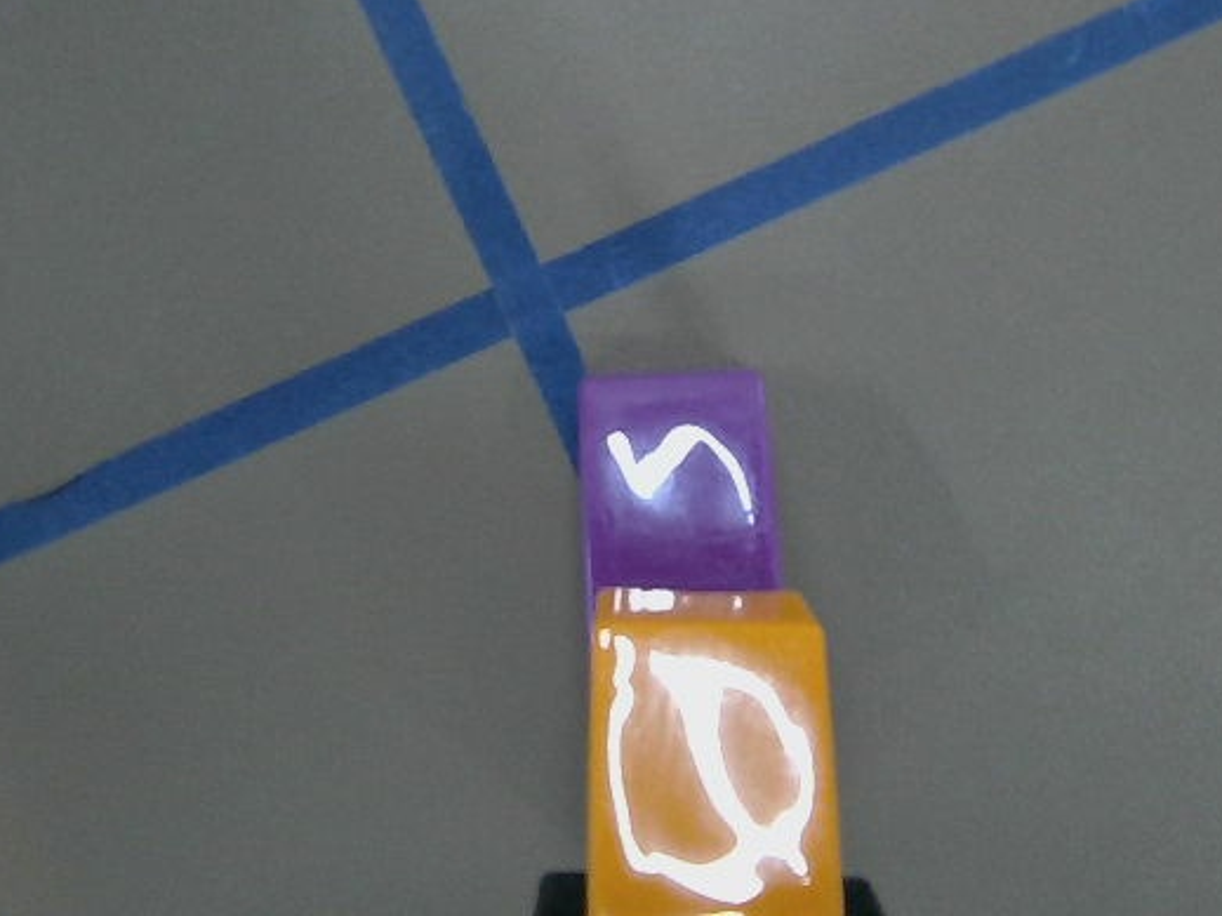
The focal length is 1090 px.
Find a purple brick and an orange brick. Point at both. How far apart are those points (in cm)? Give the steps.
Purple brick: pixel (674, 446), depth ≈ 17.5 cm
Orange brick: pixel (712, 733), depth ≈ 14.0 cm
Gap in the image plane ≈ 3.4 cm
Depth gap = 17.5 − 14.0 = 3.5 cm
Distance = √(gap in the image plane² + depth gap²) = √(3.4² + 3.5²) = 4.9 cm
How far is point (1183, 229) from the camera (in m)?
0.199
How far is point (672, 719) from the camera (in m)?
0.140
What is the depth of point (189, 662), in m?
0.204
